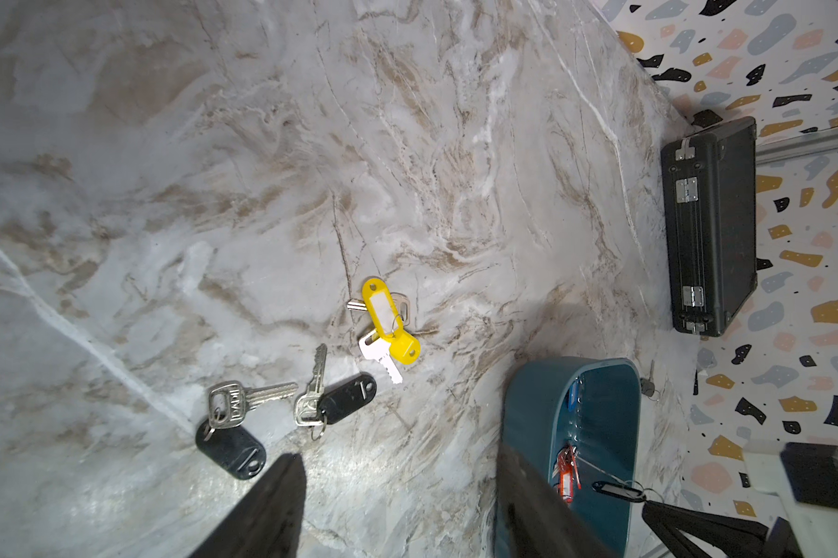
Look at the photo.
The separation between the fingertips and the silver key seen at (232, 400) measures 147mm.
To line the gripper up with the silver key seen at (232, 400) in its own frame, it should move 106mm to the left and 58mm down.
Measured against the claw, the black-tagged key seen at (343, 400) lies left.
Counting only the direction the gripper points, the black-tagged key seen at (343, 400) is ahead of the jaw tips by 111mm.
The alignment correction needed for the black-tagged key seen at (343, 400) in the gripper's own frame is 43mm to the left and 85mm down.
